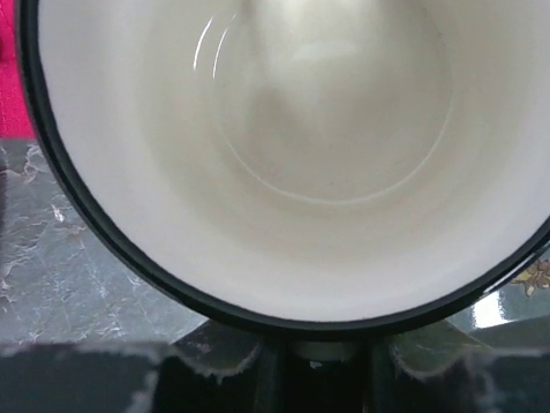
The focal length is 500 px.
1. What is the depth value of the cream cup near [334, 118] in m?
0.128 m
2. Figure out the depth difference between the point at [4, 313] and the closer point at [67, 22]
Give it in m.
0.107 m
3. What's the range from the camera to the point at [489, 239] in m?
0.082 m
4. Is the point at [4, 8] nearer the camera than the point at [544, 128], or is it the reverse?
the point at [544, 128]
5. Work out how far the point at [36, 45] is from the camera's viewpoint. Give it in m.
0.084 m
